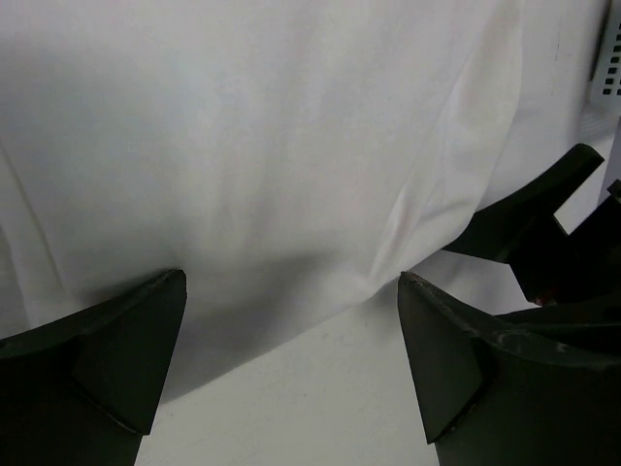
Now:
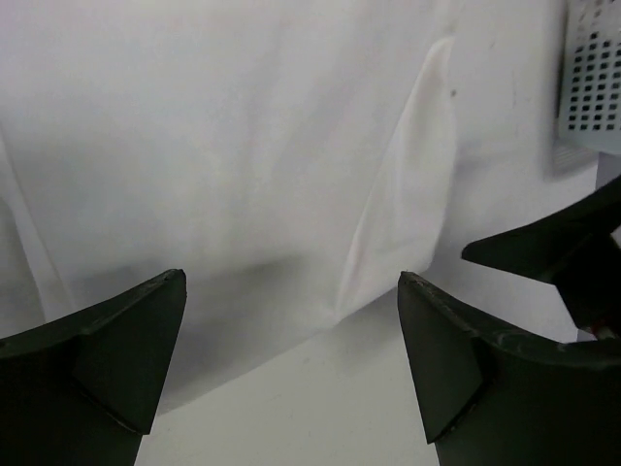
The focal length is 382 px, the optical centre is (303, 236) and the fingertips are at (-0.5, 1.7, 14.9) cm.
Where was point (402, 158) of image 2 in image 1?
[452, 109]
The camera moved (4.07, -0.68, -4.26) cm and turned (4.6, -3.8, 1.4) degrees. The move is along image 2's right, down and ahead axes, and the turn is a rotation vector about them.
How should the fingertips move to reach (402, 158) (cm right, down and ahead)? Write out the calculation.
Same point in image 1: (452, 109)
Lens distortion: small
With the camera's turn undone = (452, 109) rotated by (-4.6, 3.8, -1.4) degrees = (475, 135)
Disparity in x = 475 − 402 = 73 px
Pixels from centre = 475 − 303 = 172 px
Depth = (focal length × move right − pixels from centre × move ahead) / disparity = (382 × 4.07 − 172 × (-4.26)) / 73 = (1554.74 − (-732.72)) / 73 = 2287.46 / 73 = 31.3 cm
Right of the camera = (x − centre x) × depth / focal length = (402 − 303) × 31.3 / 382 = 8.1 cm
Down from the camera = (y − centre y) × depth / focal length = (158 − 236) × 31.3 / 382 = -6.4 cm
From the fingertips = (right, down, depth) − fingertips = (8.1, -6.4, 31.3) − (-0.5, 1.7, 14.9) = (8.6, -8.1, 16.4) cm
Would the fingertips close on that exact spot? no
